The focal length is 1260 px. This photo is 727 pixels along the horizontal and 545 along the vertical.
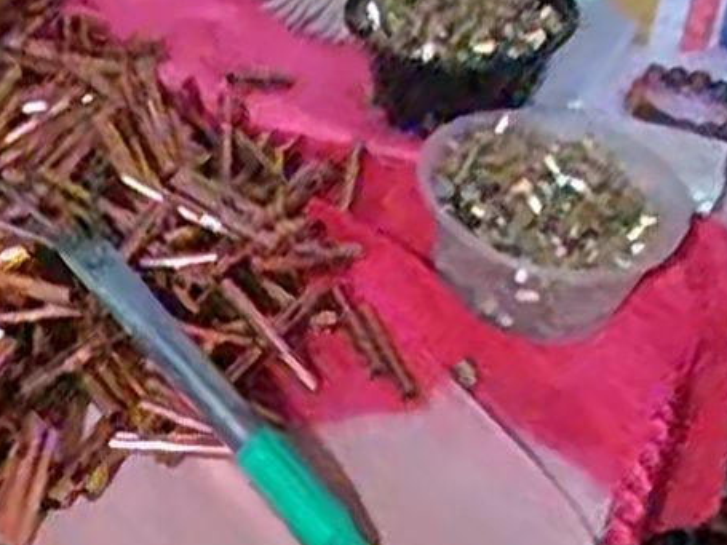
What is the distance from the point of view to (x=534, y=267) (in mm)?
740

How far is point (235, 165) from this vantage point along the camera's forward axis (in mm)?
875

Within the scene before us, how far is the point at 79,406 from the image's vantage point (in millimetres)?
696

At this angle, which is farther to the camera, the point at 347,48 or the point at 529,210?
the point at 347,48

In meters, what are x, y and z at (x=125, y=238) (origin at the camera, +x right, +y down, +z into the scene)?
(-0.145, -0.021, 0.764)

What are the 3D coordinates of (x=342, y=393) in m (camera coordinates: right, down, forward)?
(-0.013, 0.073, 0.758)

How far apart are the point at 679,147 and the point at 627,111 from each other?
0.254ft

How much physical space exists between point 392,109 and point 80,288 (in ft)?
1.16

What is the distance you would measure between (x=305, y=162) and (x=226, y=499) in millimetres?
315

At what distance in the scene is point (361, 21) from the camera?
38.04 inches

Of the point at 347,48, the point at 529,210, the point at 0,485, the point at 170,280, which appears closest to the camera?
the point at 0,485

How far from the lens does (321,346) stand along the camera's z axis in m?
0.77

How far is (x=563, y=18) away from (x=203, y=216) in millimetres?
337

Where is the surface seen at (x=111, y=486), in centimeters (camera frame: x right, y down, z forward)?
(-13.8, 11.7, 67.5)

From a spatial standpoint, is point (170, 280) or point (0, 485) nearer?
point (0, 485)

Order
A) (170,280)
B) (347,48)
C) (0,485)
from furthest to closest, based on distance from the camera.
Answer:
1. (347,48)
2. (170,280)
3. (0,485)

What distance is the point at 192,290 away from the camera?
736mm

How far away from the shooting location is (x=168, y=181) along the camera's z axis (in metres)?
0.84

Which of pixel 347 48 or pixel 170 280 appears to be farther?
pixel 347 48

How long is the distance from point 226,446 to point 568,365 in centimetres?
22.8

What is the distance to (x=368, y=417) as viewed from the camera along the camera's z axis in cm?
72.8

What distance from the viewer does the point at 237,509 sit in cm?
66.0

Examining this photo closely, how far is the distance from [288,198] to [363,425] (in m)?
0.21
